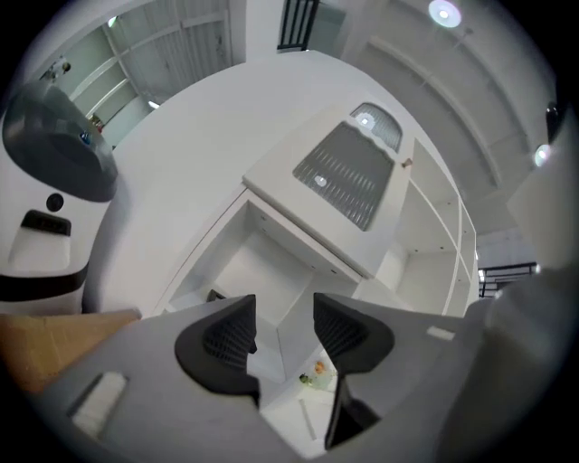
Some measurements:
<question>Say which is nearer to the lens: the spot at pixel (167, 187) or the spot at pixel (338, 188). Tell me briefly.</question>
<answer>The spot at pixel (338, 188) is the nearer one.</answer>
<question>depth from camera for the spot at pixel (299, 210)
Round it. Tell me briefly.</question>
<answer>Estimated at 9 inches.</answer>
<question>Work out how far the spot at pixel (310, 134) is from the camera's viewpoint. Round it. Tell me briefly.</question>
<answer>It's about 10 inches away.</answer>
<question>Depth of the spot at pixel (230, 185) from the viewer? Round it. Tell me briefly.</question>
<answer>Looks like 18 inches.</answer>
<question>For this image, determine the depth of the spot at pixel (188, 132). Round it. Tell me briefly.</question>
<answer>19 inches, roughly.</answer>
